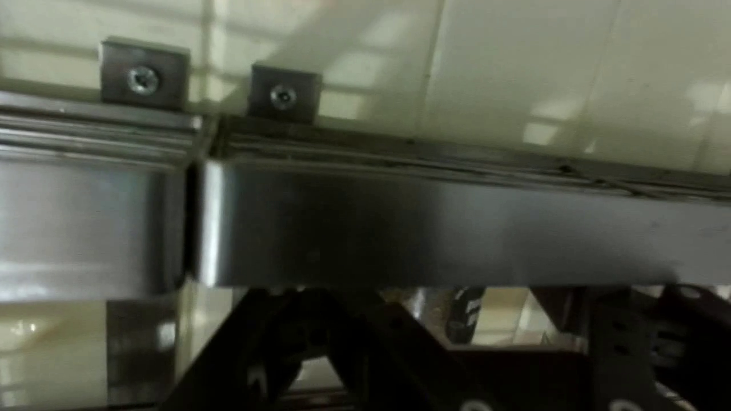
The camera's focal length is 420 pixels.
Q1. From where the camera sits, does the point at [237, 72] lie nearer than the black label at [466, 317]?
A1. Yes.

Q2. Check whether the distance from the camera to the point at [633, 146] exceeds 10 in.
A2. No.

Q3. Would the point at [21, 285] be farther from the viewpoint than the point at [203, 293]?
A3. No.

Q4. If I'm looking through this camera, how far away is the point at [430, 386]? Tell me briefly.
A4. Estimated at 2.9 in.

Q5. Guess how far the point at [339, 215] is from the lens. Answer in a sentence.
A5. That's 3.2 in.

